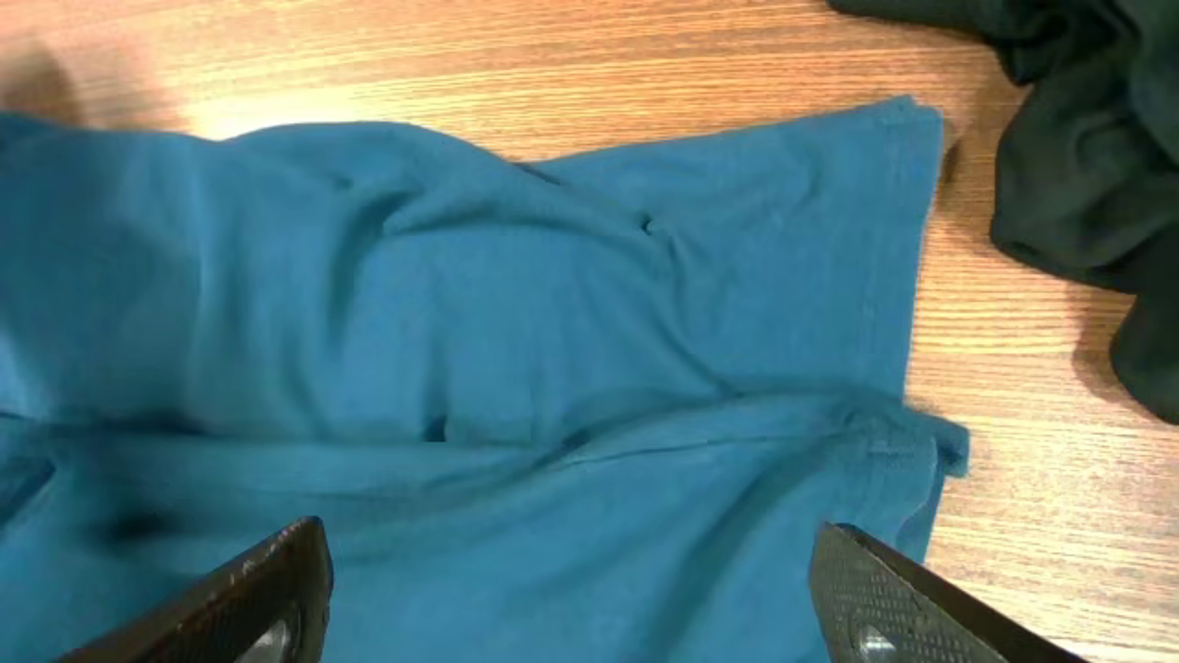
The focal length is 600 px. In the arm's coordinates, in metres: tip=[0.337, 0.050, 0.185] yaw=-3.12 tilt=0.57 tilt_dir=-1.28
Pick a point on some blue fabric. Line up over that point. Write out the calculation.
Blue fabric: at (542, 367)
Where the gripper would land: (651, 452)
Gap right in the image: about -0.053 m
Gap up in the image: about 0.039 m
Image right, in the arm's axes = (cos(yaw), sin(yaw)) = (cos(-3.12), sin(-3.12)) = (-1.000, -0.022)
Image up, in the arm's axes = (-sin(yaw), cos(yaw)) = (0.022, -1.000)
Move = gap right * image right + gap up * image up = -0.053 * (-1.000, -0.022) + 0.039 * (0.022, -1.000) = (0.054, -0.038) m
New position = tip + move = (0.337, 0.050) + (0.054, -0.038) = (0.391, 0.012) m
Distance to move = sqrt(0.054^2 + (-0.038)^2) = 0.066 m
Lined up to begin with (within 0.02 m)? 0.066 >= 0.02, so no
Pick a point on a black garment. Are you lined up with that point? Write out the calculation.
Black garment: at (1087, 186)
Where the gripper would land: (651, 452)
Gap right in the image: about 0.173 m
Gap up in the image: about 0.107 m
Image right, in the arm's axes = (cos(yaw), sin(yaw)) = (cos(-3.12), sin(-3.12)) = (-1.000, -0.022)
Image up, in the arm's axes = (-sin(yaw), cos(yaw)) = (0.022, -1.000)
Move = gap right * image right + gap up * image up = 0.173 * (-1.000, -0.022) + 0.107 * (0.022, -1.000) = (-0.171, -0.111) m
New position = tip + move = (0.337, 0.050) + (-0.171, -0.111) = (0.166, -0.061) m
Distance to move = sqrt((-0.171)^2 + (-0.111)^2) = 0.204 m
Lined up (within 0.02 m)? 0.204 >= 0.02, so no
